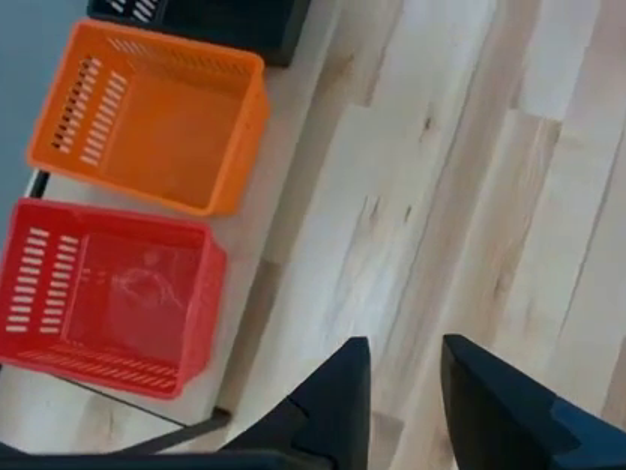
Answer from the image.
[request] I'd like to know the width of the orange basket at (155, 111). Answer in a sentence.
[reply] The orange basket at (155, 111) is roughly 15.2 cm across.
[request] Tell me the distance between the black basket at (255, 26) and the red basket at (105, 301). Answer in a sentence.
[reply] distance from the black basket at (255, 26) to the red basket at (105, 301) is roughly 25.6 cm
